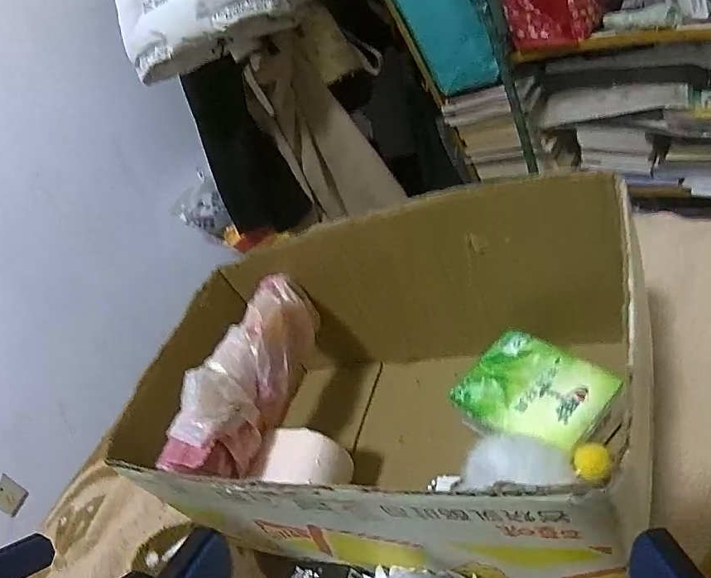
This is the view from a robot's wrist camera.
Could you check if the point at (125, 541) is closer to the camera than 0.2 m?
No.
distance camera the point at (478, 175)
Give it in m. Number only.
1.113
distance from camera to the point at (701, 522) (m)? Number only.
0.164
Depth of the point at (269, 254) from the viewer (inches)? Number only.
11.8
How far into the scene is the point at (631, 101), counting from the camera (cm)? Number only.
82.3
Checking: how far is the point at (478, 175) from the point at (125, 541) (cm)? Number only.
100.3
